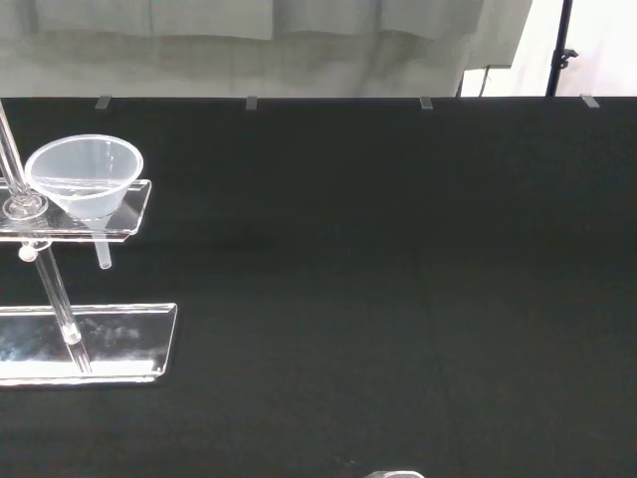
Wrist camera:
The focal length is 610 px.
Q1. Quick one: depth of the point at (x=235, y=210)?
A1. 81.2 cm

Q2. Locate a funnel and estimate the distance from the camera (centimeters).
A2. (x=85, y=179), 53.6 cm

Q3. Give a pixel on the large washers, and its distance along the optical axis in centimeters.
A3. No large washers in view, so I can't say.

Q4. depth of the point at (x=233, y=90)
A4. 108.7 cm

